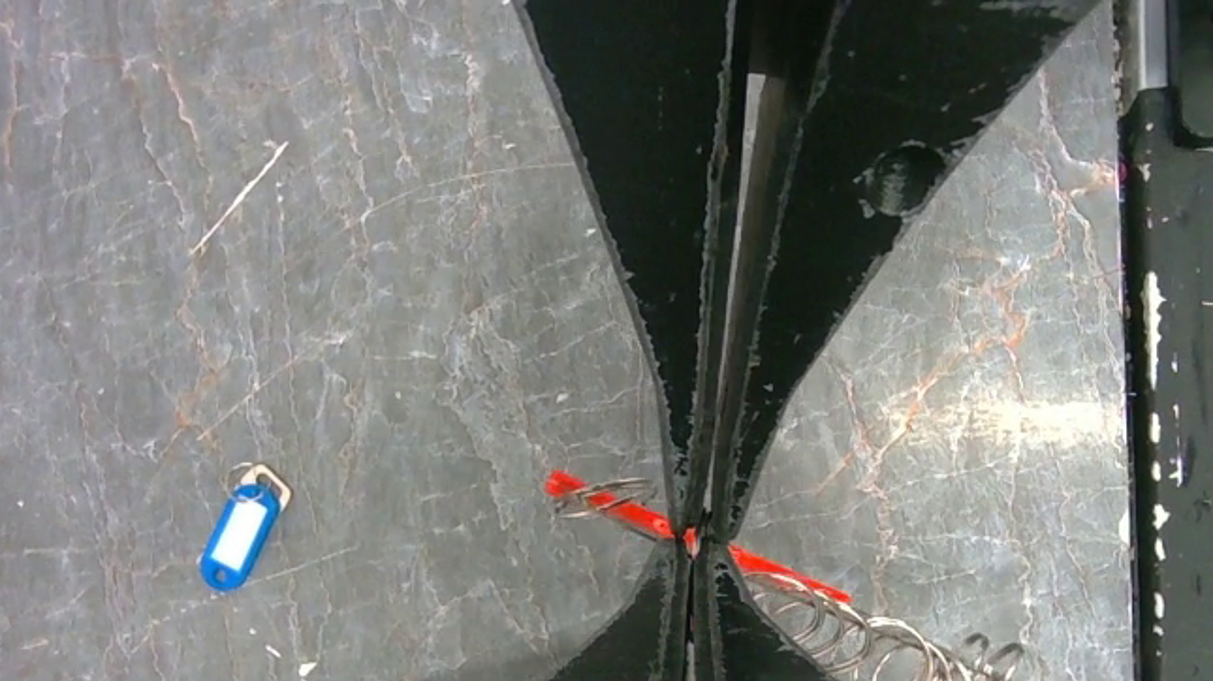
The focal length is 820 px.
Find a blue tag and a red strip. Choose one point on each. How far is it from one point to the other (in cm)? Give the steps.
Blue tag: pixel (249, 516), depth ≈ 34.9 cm
Red strip: pixel (565, 484), depth ≈ 33.7 cm
Gap in the image plane ≈ 14.0 cm
Depth gap = 34.9 - 33.7 = 1.2 cm
Distance = sqrt(gap in the image plane^2 + depth gap^2) = sqrt(14.0^2 + 1.2^2) = 14.1 cm
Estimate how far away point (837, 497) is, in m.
0.321
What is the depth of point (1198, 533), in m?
0.301
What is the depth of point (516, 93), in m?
0.365
